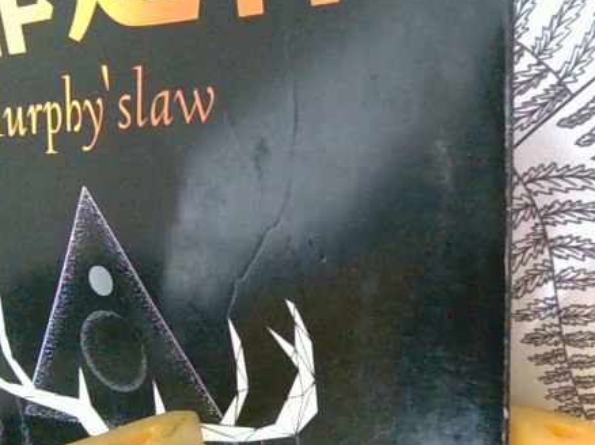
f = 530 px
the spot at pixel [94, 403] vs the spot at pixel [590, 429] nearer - the spot at pixel [590, 429]
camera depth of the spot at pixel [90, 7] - 9 cm
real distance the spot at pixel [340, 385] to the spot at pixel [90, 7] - 7 cm
